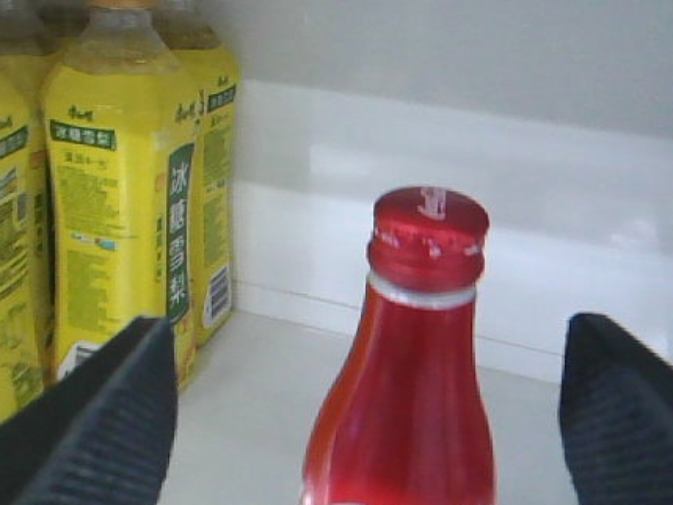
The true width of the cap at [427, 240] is 1.0 inches.
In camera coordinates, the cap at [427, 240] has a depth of 6.9 inches.
